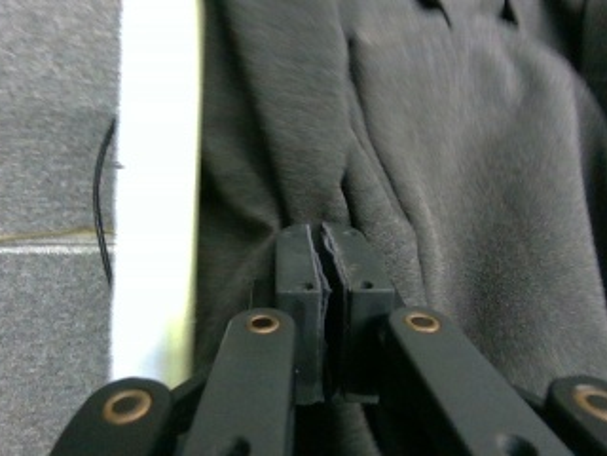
Guess how far the surface at (x=105, y=52) is from the lens. Report lengths in cm. No need to be exact. Format: JSON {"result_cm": 79}
Would you say the surface at (x=25, y=190) is behind the surface at (x=137, y=384), depth-wise, from the camera's view? Format: JSON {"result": true}
Find the distance between the surface at (x=90, y=181) and the surface at (x=55, y=192). Report lengths in cm. No need to be exact. Format: JSON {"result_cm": 6}
In this picture, how far from the camera is the surface at (x=90, y=181) in cm? No need to be exact. Format: JSON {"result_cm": 75}
distance camera the surface at (x=40, y=107)
Report lengths in cm. No need to be exact. Format: JSON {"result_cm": 74}
Estimate how far from the lens the surface at (x=105, y=25) is. Report lengths in cm. No need to be exact. Format: JSON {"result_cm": 80}
The surface at (x=55, y=192) — depth in cm? No need to be exact. Format: JSON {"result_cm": 73}
